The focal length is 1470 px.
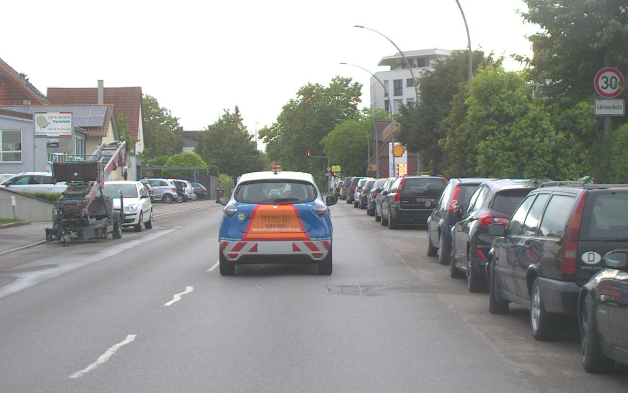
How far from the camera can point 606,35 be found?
2827cm

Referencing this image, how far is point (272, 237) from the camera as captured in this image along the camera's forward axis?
21.1 m

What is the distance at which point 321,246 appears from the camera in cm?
2125

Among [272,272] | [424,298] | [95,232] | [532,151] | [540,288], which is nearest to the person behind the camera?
[540,288]

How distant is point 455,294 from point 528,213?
2974mm

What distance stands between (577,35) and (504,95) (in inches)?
700

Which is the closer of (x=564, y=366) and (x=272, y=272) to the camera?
(x=564, y=366)

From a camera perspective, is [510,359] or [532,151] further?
[532,151]

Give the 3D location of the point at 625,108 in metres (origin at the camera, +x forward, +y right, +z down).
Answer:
(28.46, 6.02, -1.68)

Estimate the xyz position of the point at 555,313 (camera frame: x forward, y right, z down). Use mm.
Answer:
(13144, 2159, 1039)

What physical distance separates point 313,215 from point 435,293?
408cm

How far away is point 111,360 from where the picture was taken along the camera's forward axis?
38.7ft

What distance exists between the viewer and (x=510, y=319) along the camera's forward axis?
1475cm

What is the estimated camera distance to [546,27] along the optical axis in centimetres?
3053

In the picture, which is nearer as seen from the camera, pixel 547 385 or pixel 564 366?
pixel 547 385

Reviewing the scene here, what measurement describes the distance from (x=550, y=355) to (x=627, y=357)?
119cm

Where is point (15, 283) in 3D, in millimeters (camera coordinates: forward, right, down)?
(20814, -4209, 1222)

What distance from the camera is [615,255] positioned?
1009cm

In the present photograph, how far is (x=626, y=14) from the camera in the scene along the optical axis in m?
27.4

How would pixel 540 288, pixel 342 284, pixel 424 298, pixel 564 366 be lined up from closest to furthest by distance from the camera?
pixel 564 366 → pixel 540 288 → pixel 424 298 → pixel 342 284

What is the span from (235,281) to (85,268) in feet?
14.9

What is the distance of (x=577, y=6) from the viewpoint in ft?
91.4

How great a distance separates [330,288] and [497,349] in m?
6.66
